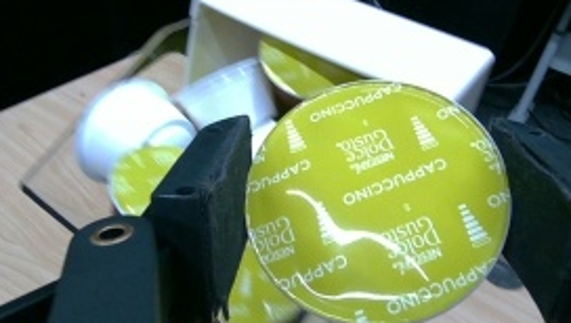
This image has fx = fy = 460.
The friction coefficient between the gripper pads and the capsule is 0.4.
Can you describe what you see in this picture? Dark gripper jaws are around a green-lidded cappuccino capsule, with more capsules and a white box on a light wooden surface behind it.
How far away does point (370, 319) sit from the point where this was shot? Approximately 8.5 cm
How far are the box @ (339, 28) and point (561, 298) from each other? Approximately 16.8 cm
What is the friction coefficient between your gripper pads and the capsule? 0.4
The box @ (339, 28) vs point (322, 160): is the first one nearer the camera? Write 1 for yes and 0 for no. 0
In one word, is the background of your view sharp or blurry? Blurry
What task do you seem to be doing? Picking up a coffee capsule
How far from the camera would you say point (252, 212) is? Approximately 9.7 cm
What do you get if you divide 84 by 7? 12
